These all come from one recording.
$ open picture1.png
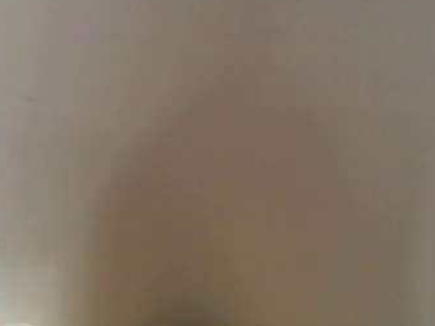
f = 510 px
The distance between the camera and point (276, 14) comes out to 8.4 cm.
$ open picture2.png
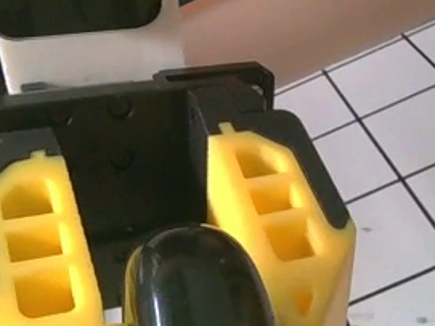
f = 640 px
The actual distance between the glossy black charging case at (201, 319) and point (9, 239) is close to 5.8 cm.
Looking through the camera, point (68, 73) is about 17.0 cm away.
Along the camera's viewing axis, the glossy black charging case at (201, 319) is 8.2 cm out.
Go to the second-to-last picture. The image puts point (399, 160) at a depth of 9.1 cm.
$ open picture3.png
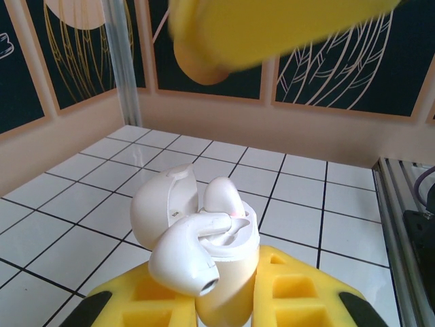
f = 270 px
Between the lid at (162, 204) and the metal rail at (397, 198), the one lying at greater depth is the metal rail.
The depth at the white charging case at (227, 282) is 6.9 cm.
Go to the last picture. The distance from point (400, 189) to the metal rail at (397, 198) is 3.7 cm.
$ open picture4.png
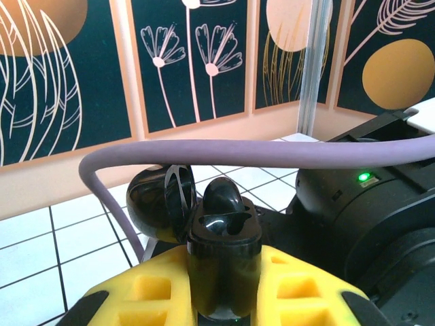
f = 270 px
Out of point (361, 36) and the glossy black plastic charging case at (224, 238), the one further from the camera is point (361, 36).
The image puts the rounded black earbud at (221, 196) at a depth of 7.3 cm.
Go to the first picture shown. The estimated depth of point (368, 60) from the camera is 8.7 cm.
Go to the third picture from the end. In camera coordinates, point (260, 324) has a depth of 8.4 cm.
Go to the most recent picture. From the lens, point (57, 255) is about 46.3 cm away.
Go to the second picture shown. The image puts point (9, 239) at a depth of 12.5 cm.
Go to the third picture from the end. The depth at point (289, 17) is 77.3 cm.
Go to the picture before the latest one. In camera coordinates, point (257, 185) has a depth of 56.6 cm.
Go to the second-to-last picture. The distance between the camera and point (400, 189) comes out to 55.3 cm.
